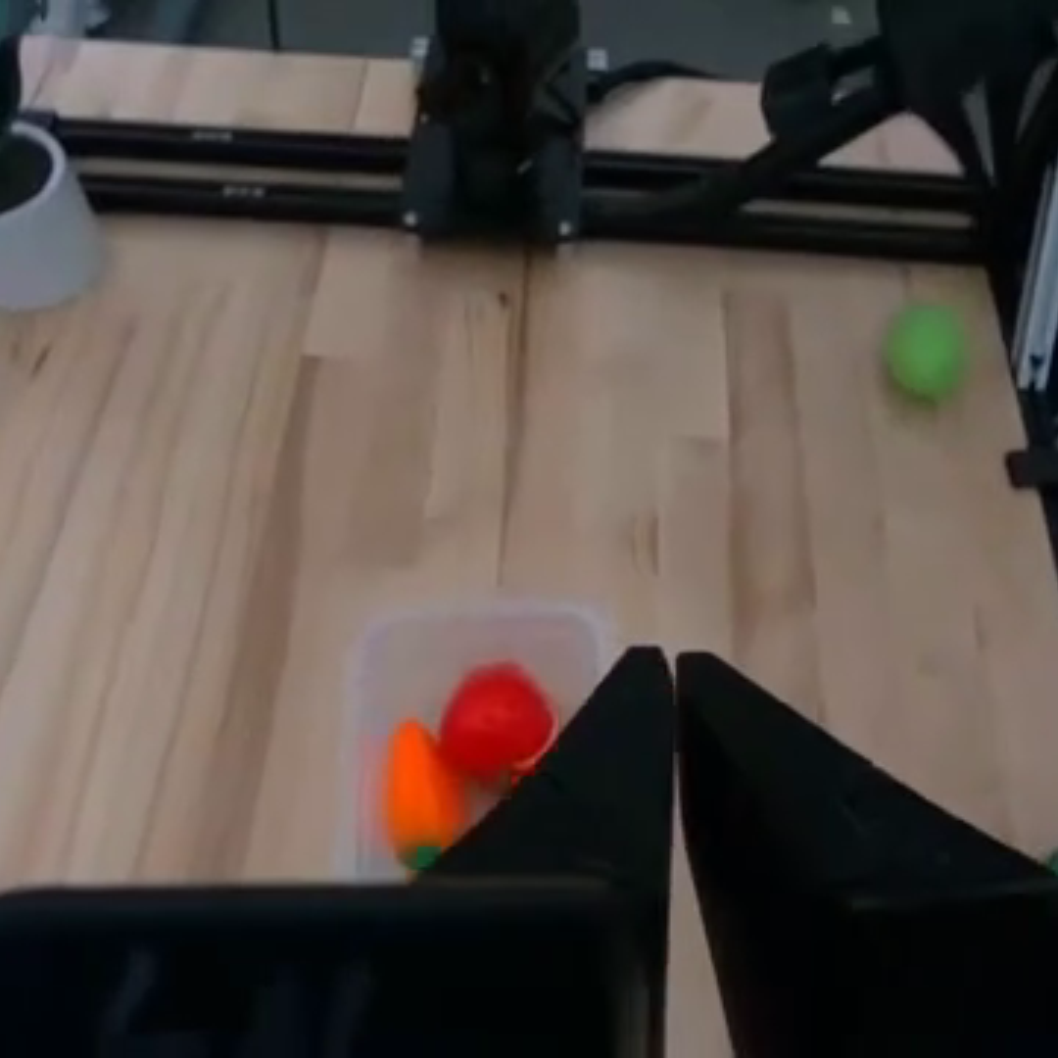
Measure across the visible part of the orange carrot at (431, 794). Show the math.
Real span ≈ 3.5 cm
Edges: (386, 794), (459, 794)
Span in the image = 459 - 386 = 73 px
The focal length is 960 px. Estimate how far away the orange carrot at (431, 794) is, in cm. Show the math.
Depth = focal length · real span / span in the image = 960 · 3.5 / 73 = 46.0 cm
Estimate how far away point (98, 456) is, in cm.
57.4
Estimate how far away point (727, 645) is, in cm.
54.0
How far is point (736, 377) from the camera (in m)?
0.632
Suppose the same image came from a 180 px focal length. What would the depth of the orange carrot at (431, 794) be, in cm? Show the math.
Depth = focal length · real span / span in the image = 180 · 3.5 / 73 = 8.6 cm
